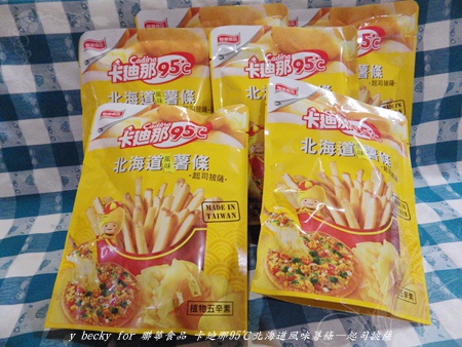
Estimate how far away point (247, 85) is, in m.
0.238
